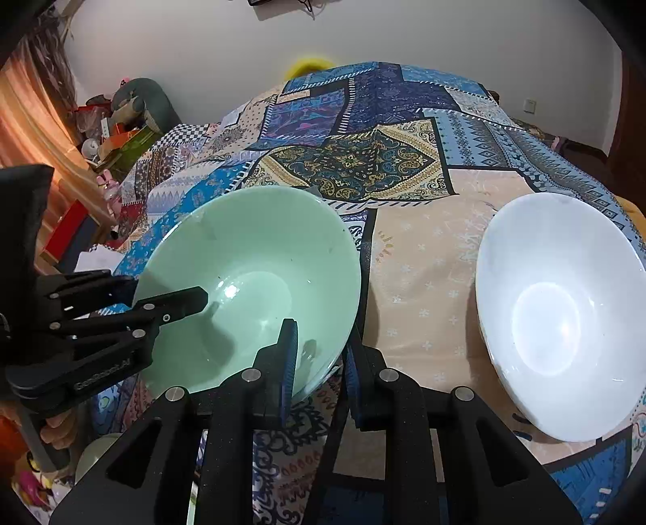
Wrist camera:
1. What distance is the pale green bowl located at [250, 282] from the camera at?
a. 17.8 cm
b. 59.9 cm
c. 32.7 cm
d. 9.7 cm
a
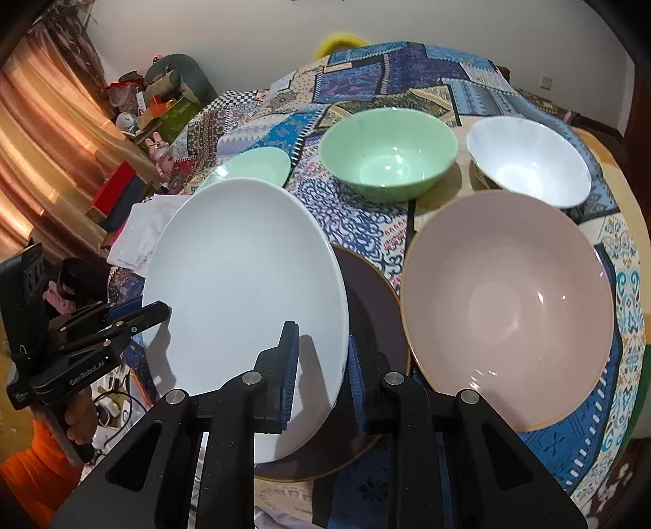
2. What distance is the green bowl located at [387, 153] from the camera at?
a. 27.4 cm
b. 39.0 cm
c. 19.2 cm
a
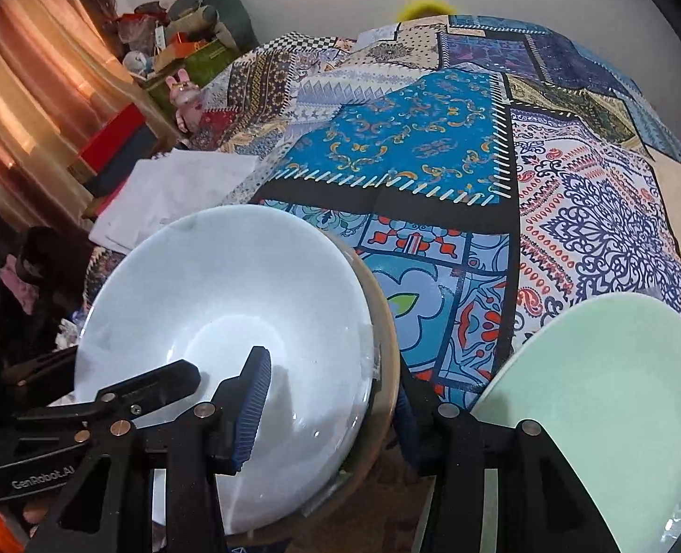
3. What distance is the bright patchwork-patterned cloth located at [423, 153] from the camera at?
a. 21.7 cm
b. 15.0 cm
a
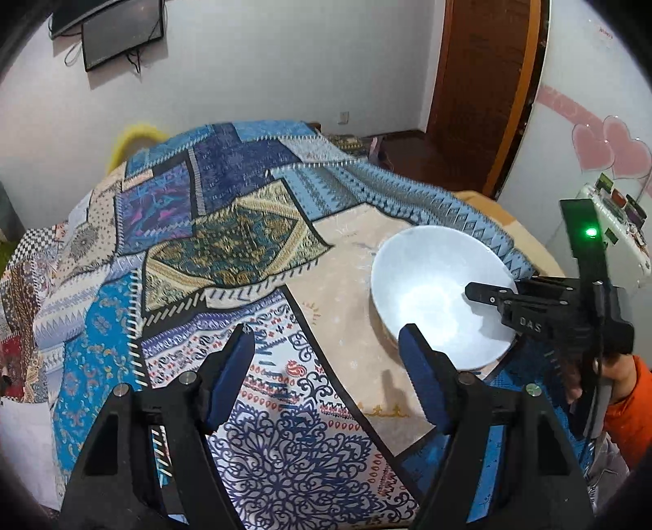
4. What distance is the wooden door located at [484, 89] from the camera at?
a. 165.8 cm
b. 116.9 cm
b
